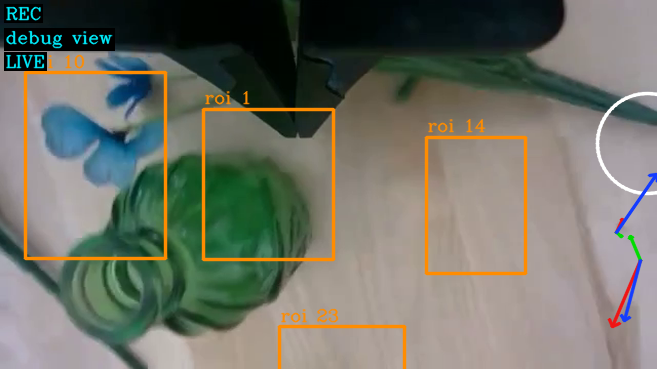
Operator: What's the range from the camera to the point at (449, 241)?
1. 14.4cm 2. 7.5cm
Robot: 1.
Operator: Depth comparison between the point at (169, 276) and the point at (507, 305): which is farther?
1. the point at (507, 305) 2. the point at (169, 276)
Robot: 1.
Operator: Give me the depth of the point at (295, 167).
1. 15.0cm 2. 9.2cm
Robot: 1.
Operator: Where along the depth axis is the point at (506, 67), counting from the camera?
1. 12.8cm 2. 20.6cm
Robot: 1.
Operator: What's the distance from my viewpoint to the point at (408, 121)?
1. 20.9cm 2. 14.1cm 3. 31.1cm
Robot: 2.
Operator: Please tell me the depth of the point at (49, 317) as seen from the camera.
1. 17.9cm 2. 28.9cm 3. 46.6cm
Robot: 1.
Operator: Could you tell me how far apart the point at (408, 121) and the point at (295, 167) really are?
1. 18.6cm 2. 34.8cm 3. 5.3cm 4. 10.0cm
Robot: 3.
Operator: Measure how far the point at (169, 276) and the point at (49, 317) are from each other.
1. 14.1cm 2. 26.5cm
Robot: 1.
